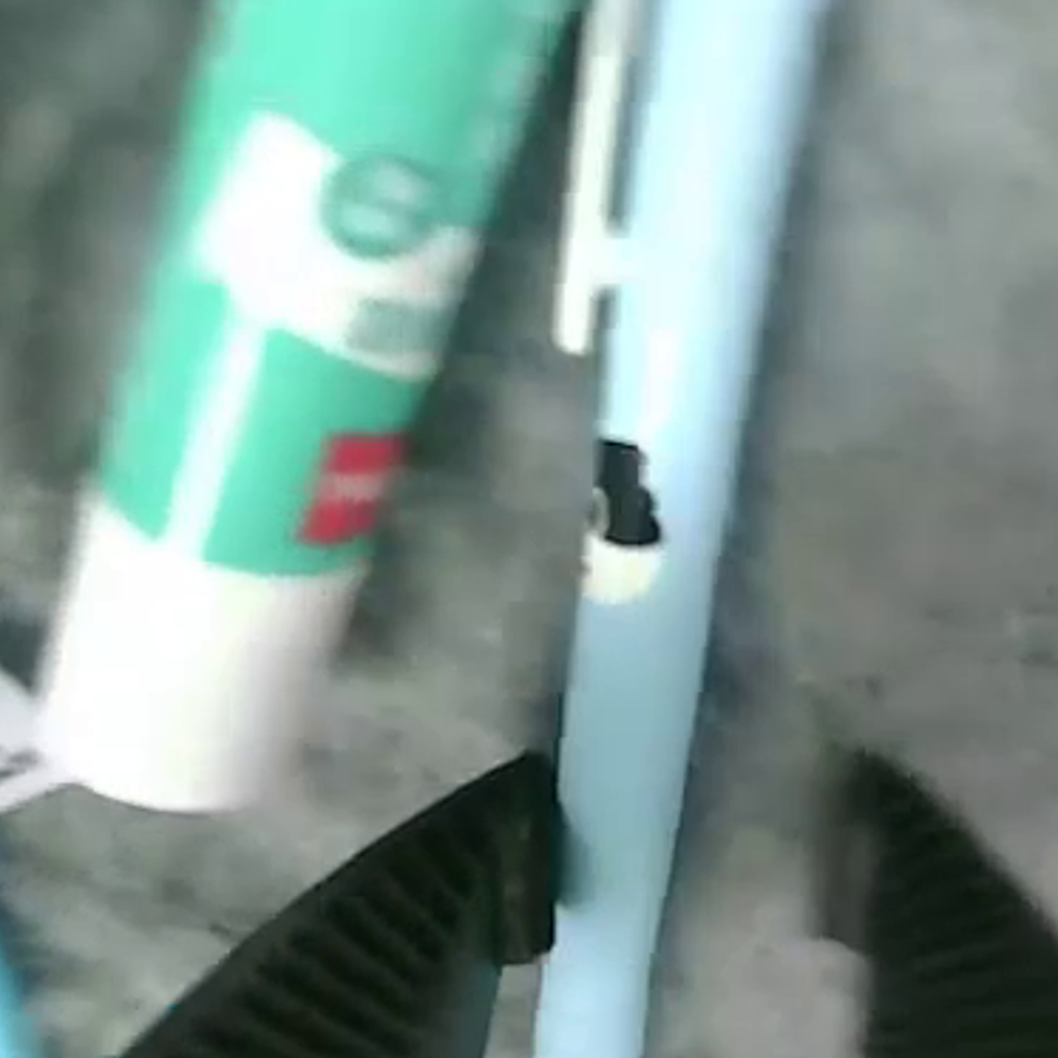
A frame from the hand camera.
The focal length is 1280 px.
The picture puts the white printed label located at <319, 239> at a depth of 78 mm.
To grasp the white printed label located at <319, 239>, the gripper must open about 16 mm.
